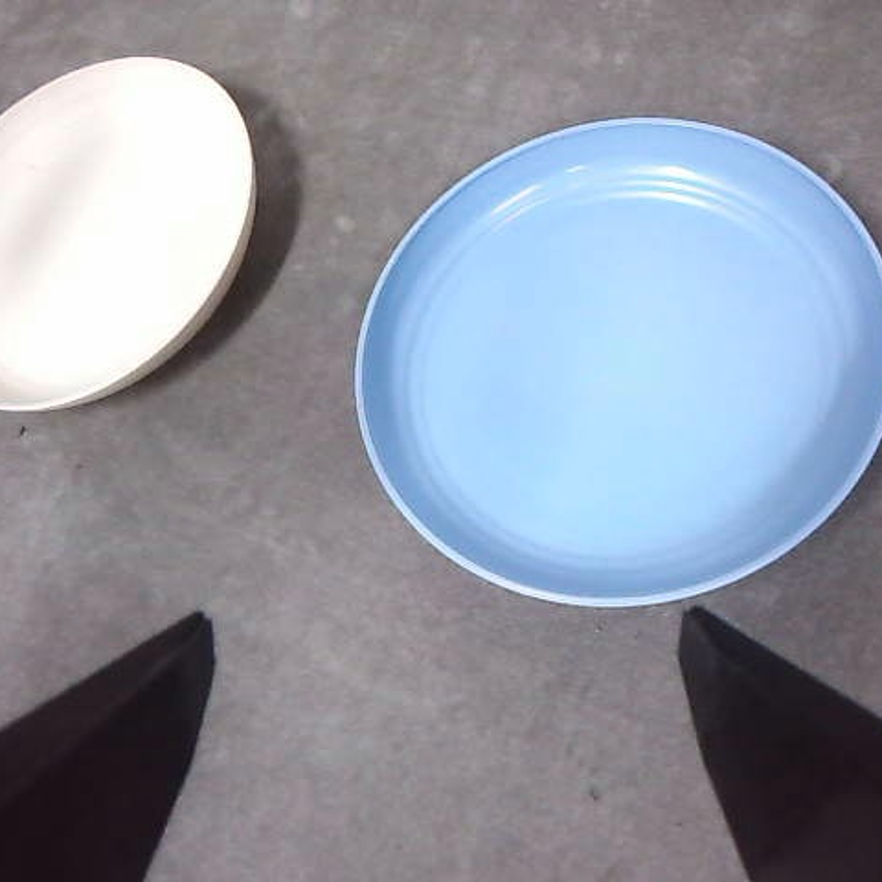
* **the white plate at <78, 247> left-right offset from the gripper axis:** Left by 19.1 centimeters
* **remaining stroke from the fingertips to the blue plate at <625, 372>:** 21.0 centimeters
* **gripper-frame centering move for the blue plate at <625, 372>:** Right by 7.0 centimeters, down by 2.2 centimeters
